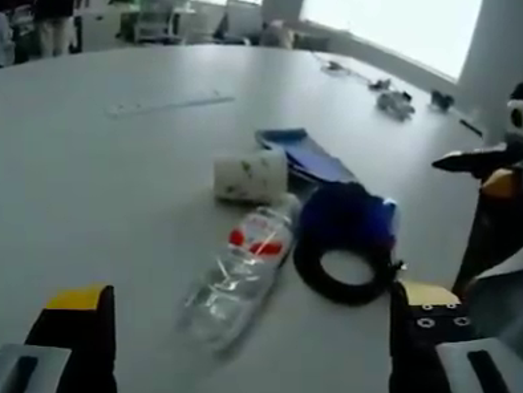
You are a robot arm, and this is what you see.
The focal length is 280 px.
How wide is the paper cup, for grasping purposes?
A. 97 mm B. 164 mm C. 58 mm
C
How long is the paper cup at its longest point?
A. 181 mm B. 38 mm C. 83 mm
C
What is the distance between the camera and the paper cup?
A. 316 mm B. 1123 mm C. 596 mm D. 167 mm
A
